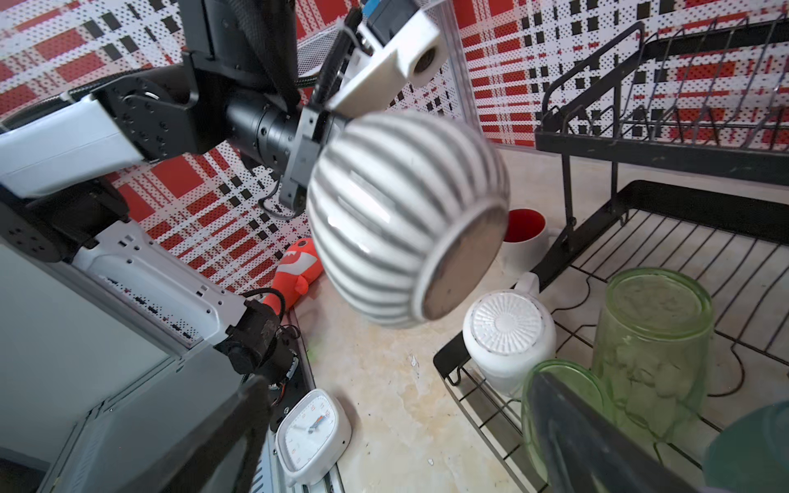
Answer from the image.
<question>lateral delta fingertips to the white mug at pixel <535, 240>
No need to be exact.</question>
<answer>20 cm to the right</answer>
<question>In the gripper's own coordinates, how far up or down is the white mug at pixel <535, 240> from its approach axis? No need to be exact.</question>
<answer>9 cm down</answer>
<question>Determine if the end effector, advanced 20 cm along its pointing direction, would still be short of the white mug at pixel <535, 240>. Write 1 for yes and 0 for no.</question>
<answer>1</answer>
